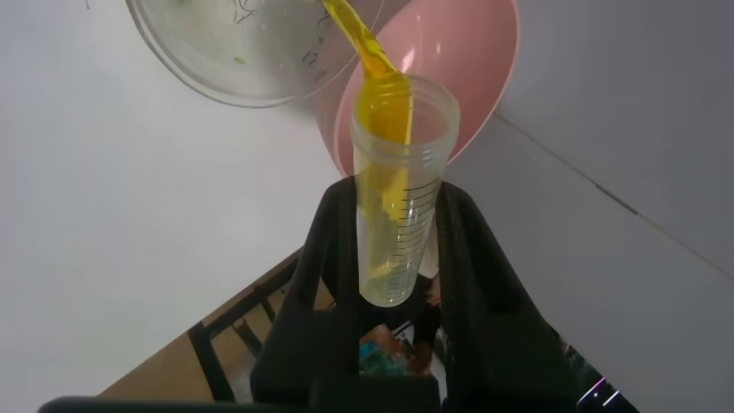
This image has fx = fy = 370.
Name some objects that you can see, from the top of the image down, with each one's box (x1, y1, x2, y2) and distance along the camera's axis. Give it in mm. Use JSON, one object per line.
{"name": "pink bowl", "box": [315, 0, 518, 176], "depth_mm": 271}
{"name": "clear glass bowl", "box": [127, 0, 383, 108], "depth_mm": 220}

